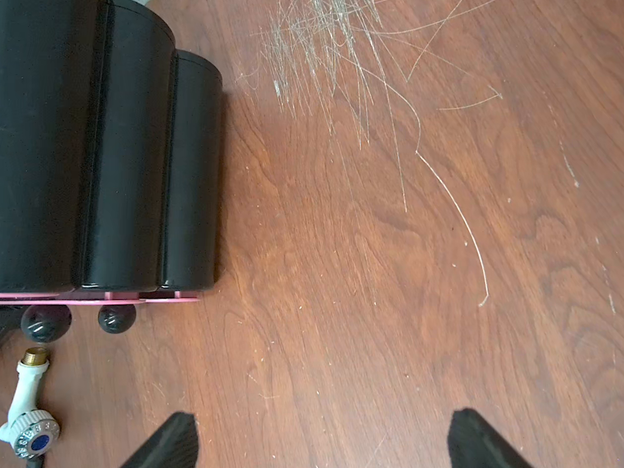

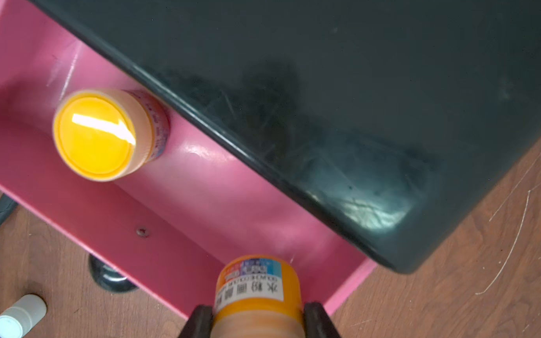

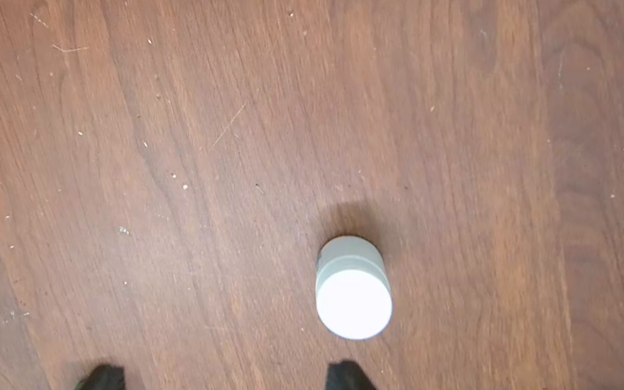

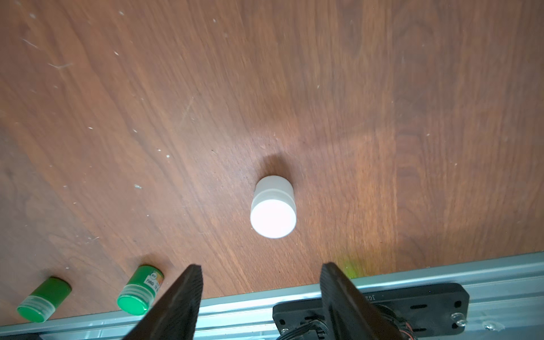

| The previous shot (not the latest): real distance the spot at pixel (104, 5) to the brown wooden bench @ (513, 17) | 18.7cm |
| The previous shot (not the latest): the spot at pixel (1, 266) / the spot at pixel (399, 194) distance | 23.9cm |
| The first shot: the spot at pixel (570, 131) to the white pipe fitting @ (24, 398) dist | 56.4cm |
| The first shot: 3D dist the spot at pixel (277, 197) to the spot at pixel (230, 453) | 20.9cm |
